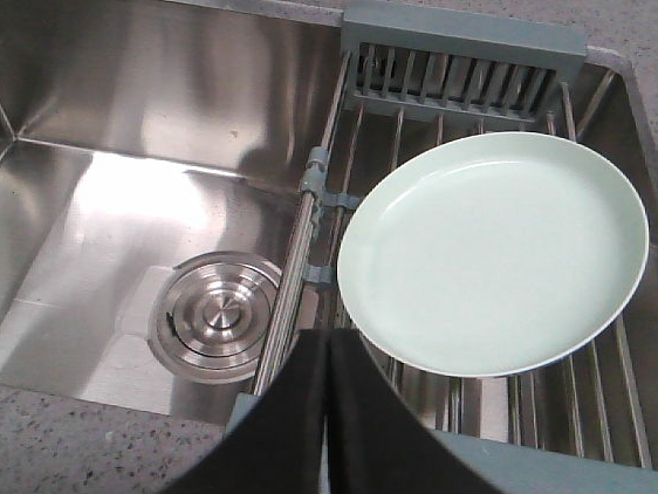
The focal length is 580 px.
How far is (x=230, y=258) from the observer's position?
1.883 ft

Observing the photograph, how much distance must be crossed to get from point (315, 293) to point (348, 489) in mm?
317

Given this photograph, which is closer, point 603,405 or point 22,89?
point 603,405

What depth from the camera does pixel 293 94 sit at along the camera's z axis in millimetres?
540

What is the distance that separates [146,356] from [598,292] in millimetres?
368

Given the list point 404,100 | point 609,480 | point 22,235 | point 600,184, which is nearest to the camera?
point 609,480

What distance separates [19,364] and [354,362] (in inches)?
19.13

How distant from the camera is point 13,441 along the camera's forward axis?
0.247 meters

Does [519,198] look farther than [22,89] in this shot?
No

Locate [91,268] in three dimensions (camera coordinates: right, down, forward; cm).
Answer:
(-22.7, 2.1, 56.0)

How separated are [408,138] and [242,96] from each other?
6.43 inches

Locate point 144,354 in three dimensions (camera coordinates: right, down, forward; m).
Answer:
(-0.161, 0.094, 0.513)

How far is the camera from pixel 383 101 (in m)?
0.513

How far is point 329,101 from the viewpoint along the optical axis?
1.767 feet

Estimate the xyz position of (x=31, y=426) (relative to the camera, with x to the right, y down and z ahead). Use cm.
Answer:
(-12.6, 7.6, 25.1)

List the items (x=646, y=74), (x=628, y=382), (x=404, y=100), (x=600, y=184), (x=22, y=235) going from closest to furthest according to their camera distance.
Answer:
(x=628, y=382) < (x=600, y=184) < (x=646, y=74) < (x=404, y=100) < (x=22, y=235)

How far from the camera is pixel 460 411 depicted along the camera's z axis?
0.350 metres

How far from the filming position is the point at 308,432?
8.0 centimetres

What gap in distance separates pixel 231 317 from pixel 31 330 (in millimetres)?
173

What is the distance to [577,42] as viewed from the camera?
0.457 m

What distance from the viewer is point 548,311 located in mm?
332

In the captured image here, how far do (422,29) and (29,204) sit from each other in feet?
1.395

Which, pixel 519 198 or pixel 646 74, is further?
pixel 646 74
